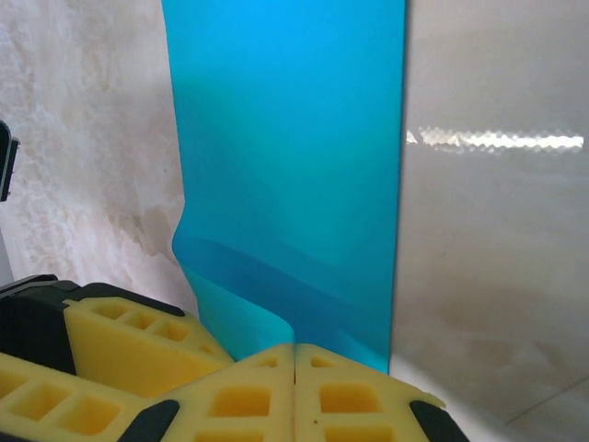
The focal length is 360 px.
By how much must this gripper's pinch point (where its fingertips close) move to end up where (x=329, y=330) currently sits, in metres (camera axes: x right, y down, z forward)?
(0.010, -0.004, 0.015)

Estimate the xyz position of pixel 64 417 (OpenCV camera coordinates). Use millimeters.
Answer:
(-50, 42, 78)

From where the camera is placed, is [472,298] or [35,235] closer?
[472,298]

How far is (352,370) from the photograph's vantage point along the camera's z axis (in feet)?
0.24

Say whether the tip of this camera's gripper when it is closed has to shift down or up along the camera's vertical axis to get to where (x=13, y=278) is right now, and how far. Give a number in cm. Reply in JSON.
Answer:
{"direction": "down", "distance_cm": 4.9}

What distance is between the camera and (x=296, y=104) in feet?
0.32

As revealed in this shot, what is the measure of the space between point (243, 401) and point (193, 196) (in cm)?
9.1

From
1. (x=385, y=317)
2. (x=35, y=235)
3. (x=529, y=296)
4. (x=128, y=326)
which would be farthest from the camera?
(x=35, y=235)

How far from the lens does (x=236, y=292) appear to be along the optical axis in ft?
0.45

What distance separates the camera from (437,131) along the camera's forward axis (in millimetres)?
75

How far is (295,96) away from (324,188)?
26mm

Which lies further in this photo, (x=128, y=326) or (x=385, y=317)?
(x=128, y=326)

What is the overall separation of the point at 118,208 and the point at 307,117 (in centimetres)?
14.9

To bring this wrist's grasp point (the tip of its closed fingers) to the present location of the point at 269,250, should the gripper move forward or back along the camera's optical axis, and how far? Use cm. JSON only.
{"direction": "forward", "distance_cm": 2.6}

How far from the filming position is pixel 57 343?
115 mm

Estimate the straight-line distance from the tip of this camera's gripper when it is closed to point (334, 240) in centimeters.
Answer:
3.3

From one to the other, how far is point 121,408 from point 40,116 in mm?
263

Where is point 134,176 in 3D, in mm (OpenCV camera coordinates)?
(-79, -24, 178)

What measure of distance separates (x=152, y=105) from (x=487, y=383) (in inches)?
5.92

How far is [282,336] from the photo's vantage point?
0.411 ft

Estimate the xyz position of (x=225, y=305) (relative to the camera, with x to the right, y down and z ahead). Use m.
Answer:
(-0.028, 0.032, 0.146)

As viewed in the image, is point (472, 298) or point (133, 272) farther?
point (133, 272)

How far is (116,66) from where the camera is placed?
6.47 inches

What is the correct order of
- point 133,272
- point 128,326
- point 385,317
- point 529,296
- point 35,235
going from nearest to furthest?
point 529,296 → point 385,317 → point 128,326 → point 133,272 → point 35,235

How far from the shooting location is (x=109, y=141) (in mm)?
189

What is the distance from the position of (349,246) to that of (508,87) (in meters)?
0.05

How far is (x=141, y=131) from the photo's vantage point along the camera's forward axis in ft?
0.53
